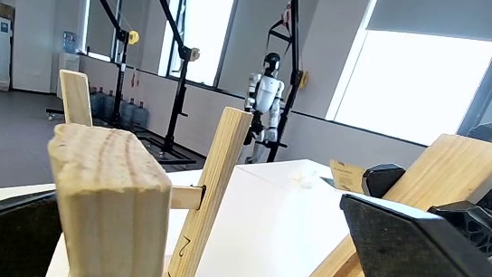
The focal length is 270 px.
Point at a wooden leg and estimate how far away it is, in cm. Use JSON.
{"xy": [112, 187], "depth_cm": 7.3}
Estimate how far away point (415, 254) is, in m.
0.06
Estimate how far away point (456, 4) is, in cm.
194.7
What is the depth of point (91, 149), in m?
0.08
